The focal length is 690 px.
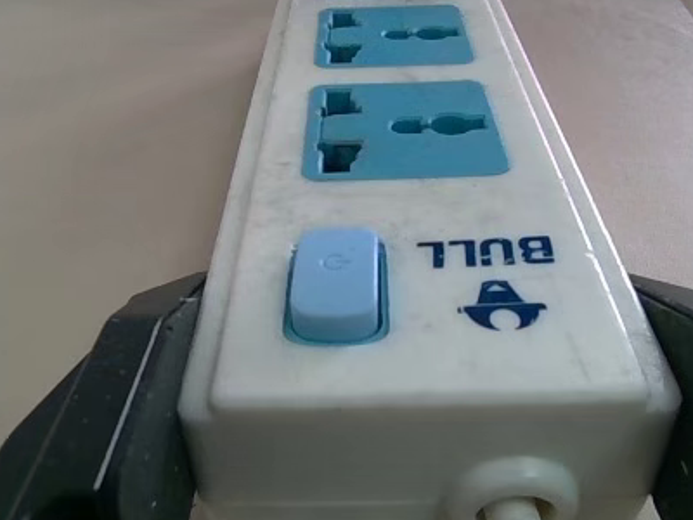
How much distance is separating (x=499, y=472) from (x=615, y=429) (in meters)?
0.014

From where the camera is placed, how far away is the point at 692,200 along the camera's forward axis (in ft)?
0.550

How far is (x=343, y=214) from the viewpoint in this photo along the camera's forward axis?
0.099 m

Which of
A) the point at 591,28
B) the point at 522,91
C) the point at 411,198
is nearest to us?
the point at 411,198

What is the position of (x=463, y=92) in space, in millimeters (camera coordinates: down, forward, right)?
(-31, 125, 21)

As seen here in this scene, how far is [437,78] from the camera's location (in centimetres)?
13.1

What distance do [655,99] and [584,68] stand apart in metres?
0.026

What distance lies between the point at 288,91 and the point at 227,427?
0.244ft

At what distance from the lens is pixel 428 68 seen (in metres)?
0.135

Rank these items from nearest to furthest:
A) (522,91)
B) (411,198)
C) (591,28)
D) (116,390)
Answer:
(116,390) → (411,198) → (522,91) → (591,28)

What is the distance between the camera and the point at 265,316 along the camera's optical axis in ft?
0.275

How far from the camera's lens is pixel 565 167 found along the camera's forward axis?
107 mm

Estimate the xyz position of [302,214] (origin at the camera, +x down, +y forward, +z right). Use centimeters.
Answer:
(-0.7, 10.0, -0.6)

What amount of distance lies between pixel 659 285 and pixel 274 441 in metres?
0.054

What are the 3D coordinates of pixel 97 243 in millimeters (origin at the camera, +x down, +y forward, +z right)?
(-4, 151, -55)

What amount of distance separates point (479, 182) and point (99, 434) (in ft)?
0.213

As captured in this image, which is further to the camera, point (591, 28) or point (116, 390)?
point (591, 28)

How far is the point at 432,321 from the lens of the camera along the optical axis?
8.2cm

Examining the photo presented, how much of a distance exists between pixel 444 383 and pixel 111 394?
3.5cm

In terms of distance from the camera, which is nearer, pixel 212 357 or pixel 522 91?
pixel 212 357

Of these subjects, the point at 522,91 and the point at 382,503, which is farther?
the point at 522,91

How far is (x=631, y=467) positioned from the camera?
0.079 metres

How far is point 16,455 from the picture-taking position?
0.205 feet
